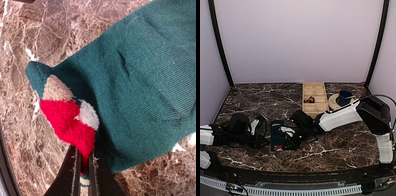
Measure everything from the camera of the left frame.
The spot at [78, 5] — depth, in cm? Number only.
10.2

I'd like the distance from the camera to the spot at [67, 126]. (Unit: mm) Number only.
73

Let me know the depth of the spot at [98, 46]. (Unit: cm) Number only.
8.3

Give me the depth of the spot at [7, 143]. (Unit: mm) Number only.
142

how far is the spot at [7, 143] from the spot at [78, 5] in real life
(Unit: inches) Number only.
6.8

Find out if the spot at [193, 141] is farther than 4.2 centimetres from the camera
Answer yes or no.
Yes

